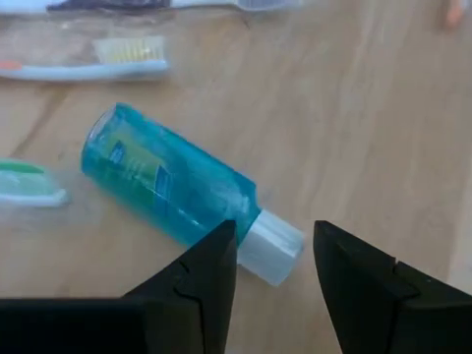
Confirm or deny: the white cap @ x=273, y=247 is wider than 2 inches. no
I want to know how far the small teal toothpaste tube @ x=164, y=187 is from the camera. 4.7 inches
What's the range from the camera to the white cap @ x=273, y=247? 4.4 inches
